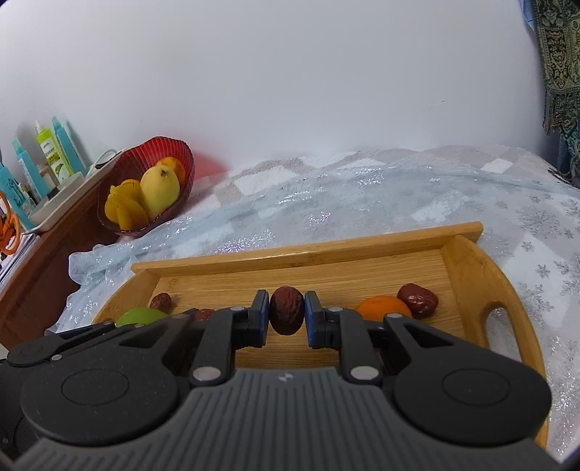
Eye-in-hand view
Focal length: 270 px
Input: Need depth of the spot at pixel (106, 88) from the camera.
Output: I'd estimate 47 centimetres.
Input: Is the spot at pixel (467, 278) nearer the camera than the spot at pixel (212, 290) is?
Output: yep
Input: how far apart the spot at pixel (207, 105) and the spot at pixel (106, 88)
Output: Best guess: 29 centimetres.
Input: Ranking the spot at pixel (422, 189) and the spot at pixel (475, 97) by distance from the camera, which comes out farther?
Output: The spot at pixel (475, 97) is further.
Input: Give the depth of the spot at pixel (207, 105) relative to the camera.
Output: I'd say 49 centimetres.
